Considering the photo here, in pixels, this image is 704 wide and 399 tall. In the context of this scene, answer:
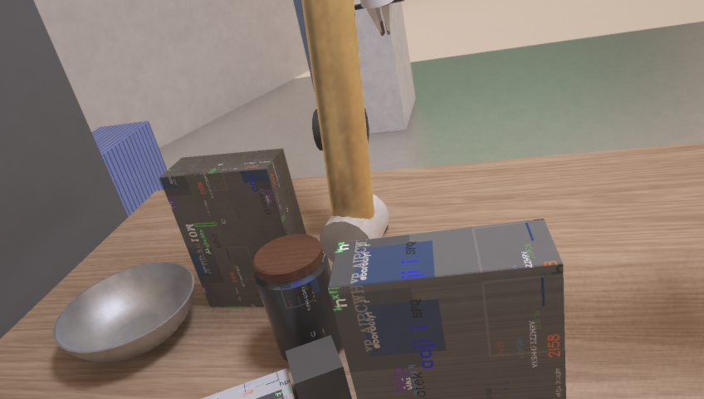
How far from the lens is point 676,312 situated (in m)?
0.610

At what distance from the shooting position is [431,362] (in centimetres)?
42.9

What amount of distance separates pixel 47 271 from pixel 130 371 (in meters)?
0.466

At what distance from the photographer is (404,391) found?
0.447 meters

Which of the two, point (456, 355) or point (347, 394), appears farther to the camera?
point (347, 394)

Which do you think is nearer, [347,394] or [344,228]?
[347,394]

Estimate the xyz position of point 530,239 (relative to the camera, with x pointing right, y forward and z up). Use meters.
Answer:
(0.131, 0.407, -0.030)

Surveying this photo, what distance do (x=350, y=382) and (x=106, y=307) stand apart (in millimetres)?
401

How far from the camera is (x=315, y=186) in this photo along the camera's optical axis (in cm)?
107.5

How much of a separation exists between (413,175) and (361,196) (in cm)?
39.2

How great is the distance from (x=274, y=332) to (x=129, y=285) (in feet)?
0.986

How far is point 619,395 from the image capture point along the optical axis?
0.532m

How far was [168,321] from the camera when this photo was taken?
0.689 metres

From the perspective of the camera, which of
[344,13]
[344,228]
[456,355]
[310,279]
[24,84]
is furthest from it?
[24,84]

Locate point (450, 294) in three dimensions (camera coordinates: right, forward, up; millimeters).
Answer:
(70, 397, -68)

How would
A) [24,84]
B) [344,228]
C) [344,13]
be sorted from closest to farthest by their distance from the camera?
[344,13]
[344,228]
[24,84]

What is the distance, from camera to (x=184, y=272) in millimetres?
792

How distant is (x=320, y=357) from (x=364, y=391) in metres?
0.139

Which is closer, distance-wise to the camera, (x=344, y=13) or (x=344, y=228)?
(x=344, y=13)

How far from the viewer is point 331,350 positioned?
588 mm

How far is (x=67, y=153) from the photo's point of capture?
3.675ft

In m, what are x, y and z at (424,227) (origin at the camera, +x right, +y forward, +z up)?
(0.114, 0.867, -0.043)

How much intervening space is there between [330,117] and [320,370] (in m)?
0.267
